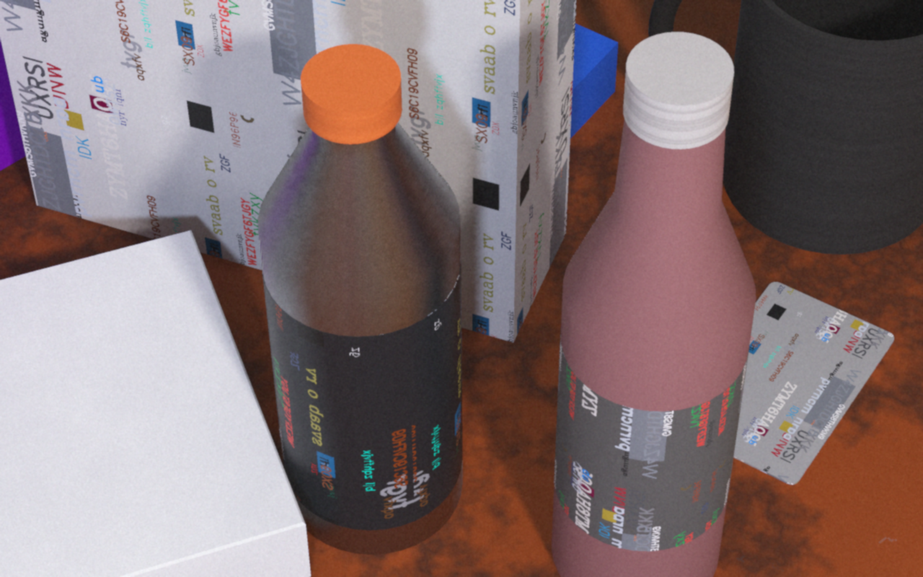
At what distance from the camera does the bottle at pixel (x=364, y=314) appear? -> Depth: 68.1 cm.
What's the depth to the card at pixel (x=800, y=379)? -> Looks like 83.0 cm.
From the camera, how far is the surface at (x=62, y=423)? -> Depth: 77.7 cm.
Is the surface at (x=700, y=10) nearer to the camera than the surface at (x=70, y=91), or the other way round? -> the surface at (x=70, y=91)
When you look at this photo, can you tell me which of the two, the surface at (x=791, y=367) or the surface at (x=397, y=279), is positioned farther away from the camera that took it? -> The surface at (x=791, y=367) is the more distant one.
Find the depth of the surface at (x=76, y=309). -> Somewhere near 81.3 cm.
